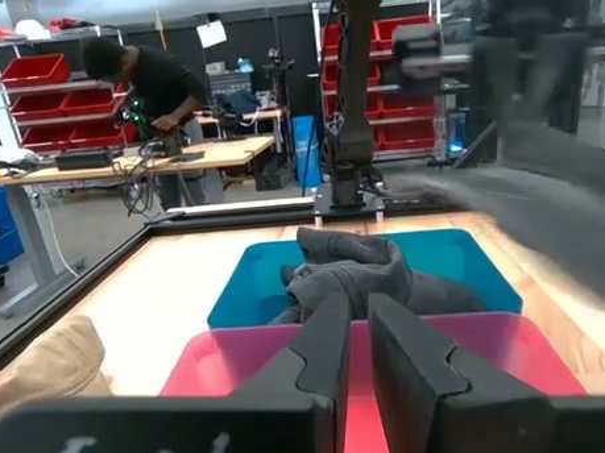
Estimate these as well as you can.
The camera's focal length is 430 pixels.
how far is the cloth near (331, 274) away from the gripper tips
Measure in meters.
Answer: 0.273 meters
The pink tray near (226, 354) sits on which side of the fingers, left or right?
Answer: Left
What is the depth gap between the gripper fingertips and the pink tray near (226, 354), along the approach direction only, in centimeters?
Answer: 19.9 centimeters
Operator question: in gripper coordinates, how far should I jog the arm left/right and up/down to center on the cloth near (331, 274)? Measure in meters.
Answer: Left: 0.002 meters and down: 0.103 meters
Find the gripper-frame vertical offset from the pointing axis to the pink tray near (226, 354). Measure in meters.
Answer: Down: 0.151 meters
